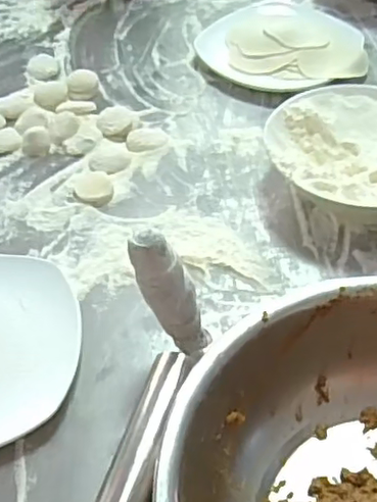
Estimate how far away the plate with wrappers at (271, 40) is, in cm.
75.6
